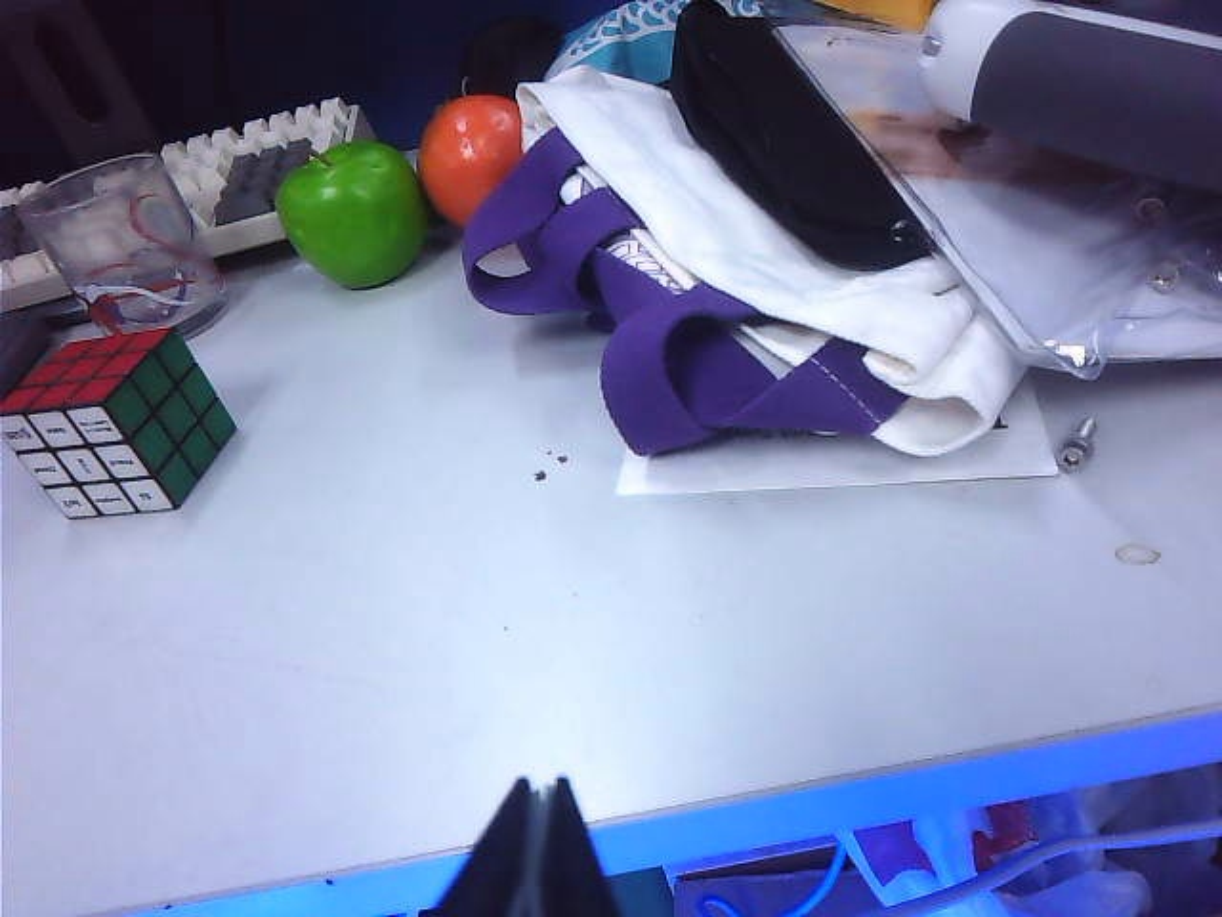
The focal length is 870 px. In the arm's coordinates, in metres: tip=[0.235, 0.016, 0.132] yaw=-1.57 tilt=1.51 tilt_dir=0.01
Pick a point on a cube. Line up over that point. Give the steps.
Cube: pixel (121, 419)
Spot straight below the gripper: below the picture
Offset right in the picture ≈ -0.209 m
Offset up in the picture ≈ 0.228 m
Picture right, in the arm's axes = (cos(yaw), sin(yaw)) = (cos(-1.57), sin(-1.57)) = (0.001, -1.000)
Picture up, in the arm's axes = (-sin(yaw), cos(yaw)) = (1.000, 0.001)
Move = offset right × picture right + offset up × picture up = -0.209 × (0.001, -1.000) + 0.228 × (1.000, 0.001) = (0.228, 0.209) m
Goal = tip + move = (0.235, 0.016) + (0.228, 0.209) = (0.463, 0.225) m
Distance to move = √(0.228² + 0.209²) = 0.309 m
Lined up to begin with (within 0.02 m)? 0.309 ≥ 0.02, so no
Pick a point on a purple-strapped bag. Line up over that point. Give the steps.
Purple-strapped bag: pixel (764, 287)
Spot straight below the gripper: below the picture
Offset right in the picture ≈ 0.045 m
Offset up in the picture ≈ 0.233 m
Picture right, in the arm's axes = (cos(yaw), sin(yaw)) = (cos(-1.57), sin(-1.57)) = (0.001, -1.000)
Picture up, in the arm's axes = (-sin(yaw), cos(yaw)) = (1.000, 0.001)
Move = offset right × picture right + offset up × picture up = 0.045 × (0.001, -1.000) + 0.233 × (1.000, 0.001) = (0.233, -0.045) m
Goal = tip + move = (0.235, 0.016) + (0.233, -0.045) = (0.468, -0.029) m
Distance to move = √(0.233² + (-0.045)²) = 0.237 m
Lined up to begin with (within 0.02 m)? 0.237 ≥ 0.02, so no
